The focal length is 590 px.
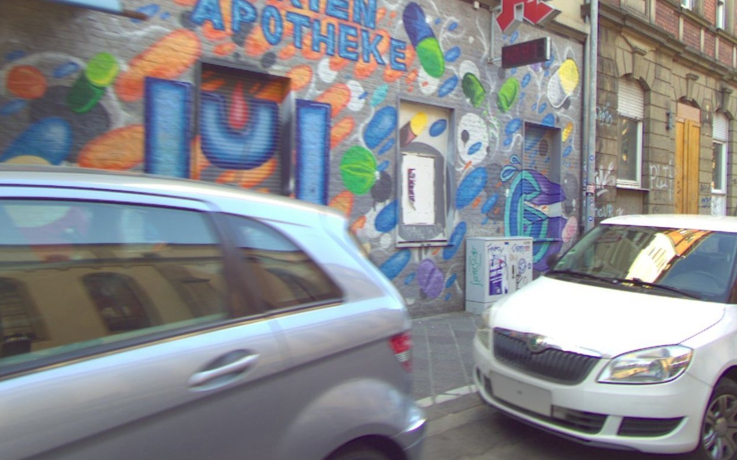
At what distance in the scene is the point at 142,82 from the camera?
5.07 metres

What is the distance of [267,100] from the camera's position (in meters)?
6.07

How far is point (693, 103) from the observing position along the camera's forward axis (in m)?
12.8

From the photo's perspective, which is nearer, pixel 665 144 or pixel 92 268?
pixel 92 268

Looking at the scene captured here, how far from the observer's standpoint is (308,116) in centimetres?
620

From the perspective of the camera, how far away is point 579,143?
985 centimetres

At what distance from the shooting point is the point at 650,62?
11.2m

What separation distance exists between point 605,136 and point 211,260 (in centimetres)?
912

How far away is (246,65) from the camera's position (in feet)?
18.5

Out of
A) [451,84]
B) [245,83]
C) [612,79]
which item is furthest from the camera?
[612,79]

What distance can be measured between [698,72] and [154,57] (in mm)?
12081

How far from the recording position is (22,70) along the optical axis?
4.43 metres

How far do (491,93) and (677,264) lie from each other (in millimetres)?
3848

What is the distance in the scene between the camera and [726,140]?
48.6ft

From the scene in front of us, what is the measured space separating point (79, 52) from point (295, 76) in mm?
2126

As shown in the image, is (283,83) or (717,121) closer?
(283,83)

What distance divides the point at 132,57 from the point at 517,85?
222 inches

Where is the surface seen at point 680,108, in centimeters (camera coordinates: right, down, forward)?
(664, -250, 1251)

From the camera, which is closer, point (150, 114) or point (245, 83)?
point (150, 114)

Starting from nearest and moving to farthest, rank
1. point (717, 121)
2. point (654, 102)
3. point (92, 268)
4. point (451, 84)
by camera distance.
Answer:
point (92, 268), point (451, 84), point (654, 102), point (717, 121)

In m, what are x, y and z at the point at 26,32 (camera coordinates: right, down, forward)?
(-2.67, -1.48, 4.46)

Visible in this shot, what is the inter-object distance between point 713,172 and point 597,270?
11.2 meters

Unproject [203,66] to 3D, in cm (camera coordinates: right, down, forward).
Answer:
(-158, -151, 552)
